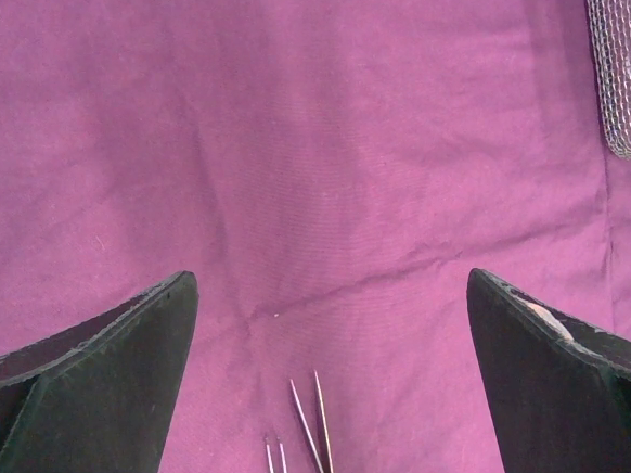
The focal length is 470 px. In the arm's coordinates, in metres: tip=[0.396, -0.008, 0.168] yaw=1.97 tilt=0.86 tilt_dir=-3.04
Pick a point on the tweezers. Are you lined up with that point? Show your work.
Tweezers: at (320, 454)
Going straight down, the gripper lands at: (254, 234)
Offset right in the picture ≈ 0.043 m
Offset up in the picture ≈ -0.158 m
Picture right, in the arm's axes = (cos(yaw), sin(yaw)) = (cos(1.97), sin(1.97)) = (-0.389, 0.921)
Picture up, in the arm's axes = (-sin(yaw), cos(yaw)) = (-0.921, -0.389)
Move = offset right × picture right + offset up × picture up = 0.043 × (-0.389, 0.921) + (-0.158) × (-0.921, -0.389) = (0.129, 0.101) m
Goal = tip + move = (0.396, -0.008) + (0.129, 0.101) = (0.525, 0.093) m
Length of the move = √(0.129² + 0.101²) = 0.164 m
Lined up (within 0.02 m)? 0.164 ≥ 0.02, so no
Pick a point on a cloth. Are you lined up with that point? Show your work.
Cloth: at (298, 128)
Going straight down, the gripper lands at: (254, 234)
Offset right in the picture ≈ 0.029 m
Offset up in the picture ≈ 0.066 m
Picture right, in the arm's axes = (cos(yaw), sin(yaw)) = (cos(1.97), sin(1.97)) = (-0.389, 0.921)
Picture up, in the arm's axes = (-sin(yaw), cos(yaw)) = (-0.921, -0.389)
Move = offset right × picture right + offset up × picture up = 0.029 × (-0.389, 0.921) + 0.066 × (-0.921, -0.389) = (-0.072, 0.001) m
Goal = tip + move = (0.396, -0.008) + (-0.072, 0.001) = (0.324, -0.007) m
Length of the move = √((-0.072)² + 0.001²) = 0.072 m
Lined up (within 0.02 m)? 0.072 ≥ 0.02, so no
